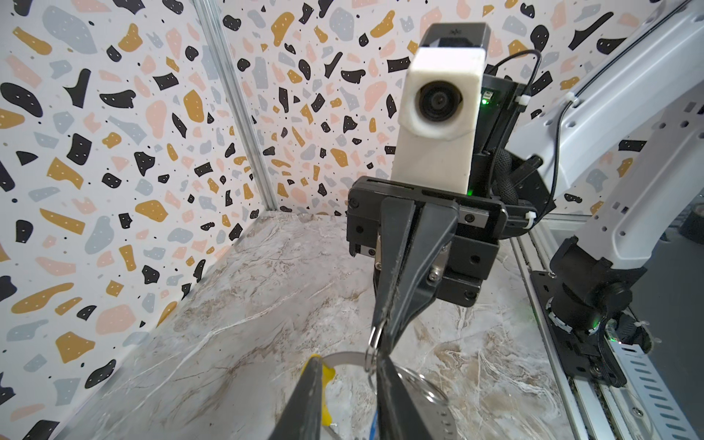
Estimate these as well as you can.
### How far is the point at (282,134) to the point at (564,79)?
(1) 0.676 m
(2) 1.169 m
1

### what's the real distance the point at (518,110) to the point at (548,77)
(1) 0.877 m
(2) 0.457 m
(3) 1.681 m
2

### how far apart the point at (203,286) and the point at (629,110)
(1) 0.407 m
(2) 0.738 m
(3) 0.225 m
2

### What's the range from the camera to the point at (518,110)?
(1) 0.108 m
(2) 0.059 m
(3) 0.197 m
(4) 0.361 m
3

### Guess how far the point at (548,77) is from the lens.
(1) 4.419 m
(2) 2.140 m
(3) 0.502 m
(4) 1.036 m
3

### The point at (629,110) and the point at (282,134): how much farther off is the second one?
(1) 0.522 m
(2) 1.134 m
1

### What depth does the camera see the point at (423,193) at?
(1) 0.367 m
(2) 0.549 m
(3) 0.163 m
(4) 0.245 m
3

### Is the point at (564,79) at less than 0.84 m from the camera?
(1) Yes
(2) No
1

